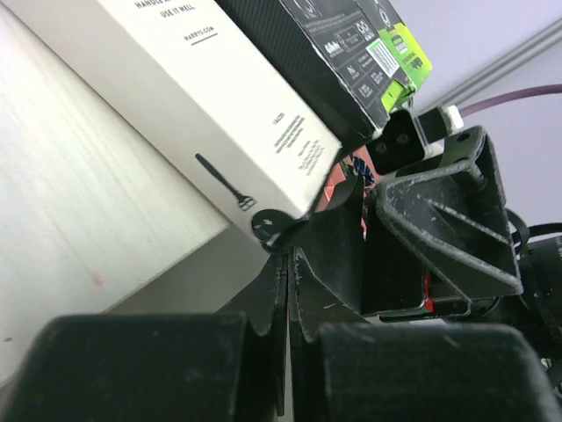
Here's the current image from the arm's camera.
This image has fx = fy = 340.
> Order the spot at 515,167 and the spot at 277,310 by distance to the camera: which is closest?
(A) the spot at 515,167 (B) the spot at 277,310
(B)
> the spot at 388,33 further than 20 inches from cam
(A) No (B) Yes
(A)
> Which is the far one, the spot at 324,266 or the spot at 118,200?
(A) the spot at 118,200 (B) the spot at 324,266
(B)
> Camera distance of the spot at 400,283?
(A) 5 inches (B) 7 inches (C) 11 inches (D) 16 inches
(B)
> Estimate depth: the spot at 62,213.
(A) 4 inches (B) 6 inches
(A)
